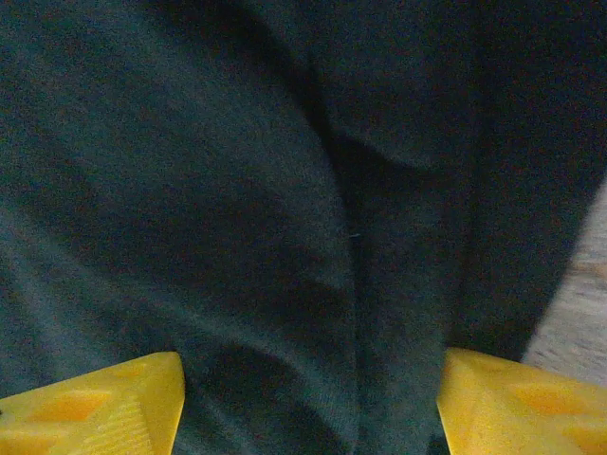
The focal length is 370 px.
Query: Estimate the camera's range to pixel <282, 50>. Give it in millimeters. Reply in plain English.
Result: I'd say 69 millimeters.
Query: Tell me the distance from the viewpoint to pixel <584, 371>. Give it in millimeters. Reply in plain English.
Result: Estimated at 83 millimeters.
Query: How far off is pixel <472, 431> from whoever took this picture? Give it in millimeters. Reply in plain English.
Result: About 74 millimeters from the camera.
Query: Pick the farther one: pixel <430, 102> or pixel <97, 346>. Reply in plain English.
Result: The farther one is pixel <97, 346>.
